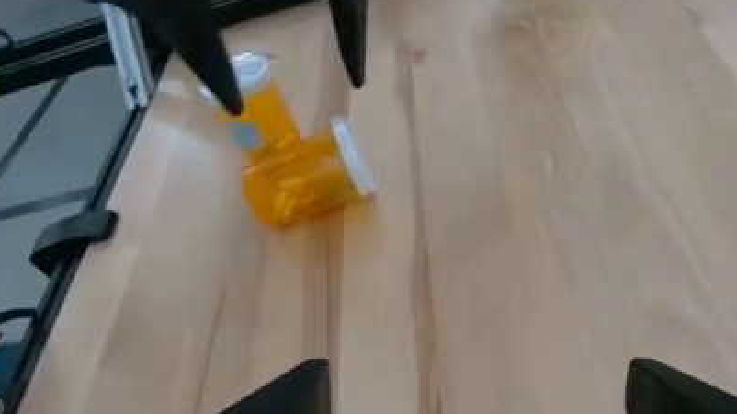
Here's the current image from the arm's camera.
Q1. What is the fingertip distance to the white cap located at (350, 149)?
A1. 24.9 cm

